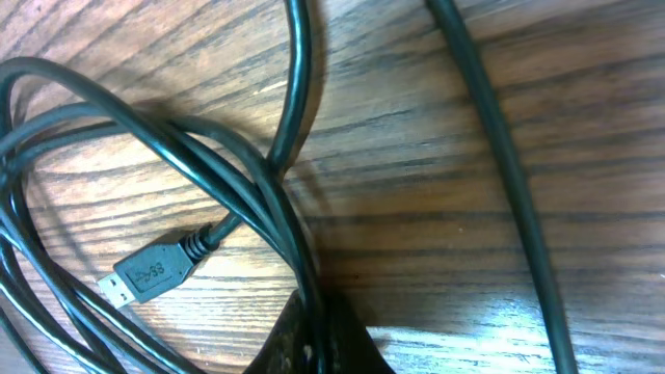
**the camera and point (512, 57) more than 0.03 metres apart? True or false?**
True.

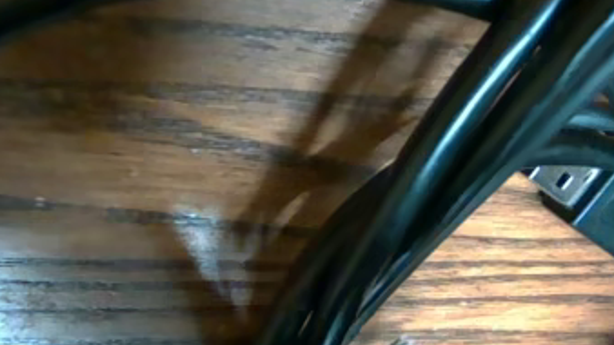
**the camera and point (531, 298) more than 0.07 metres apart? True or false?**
True.

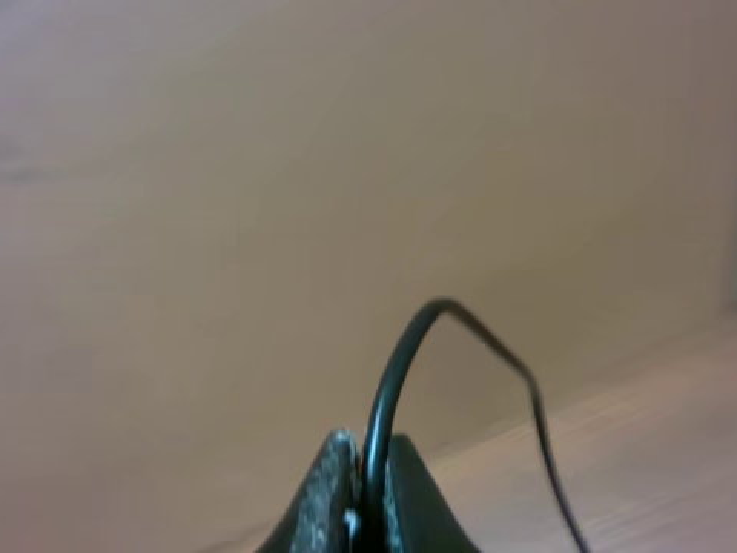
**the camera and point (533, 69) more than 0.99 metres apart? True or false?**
False.

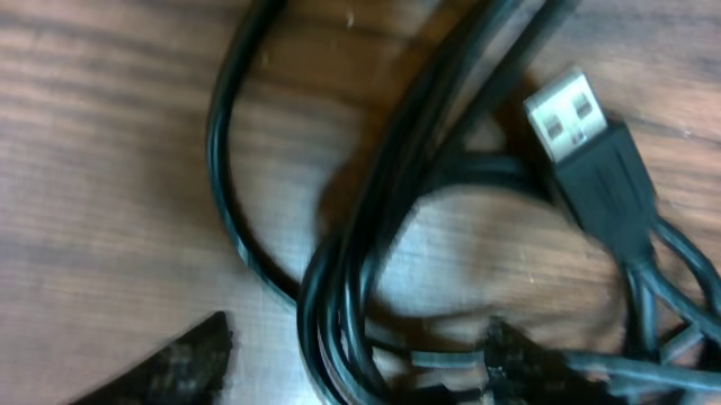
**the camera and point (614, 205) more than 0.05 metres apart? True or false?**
True.

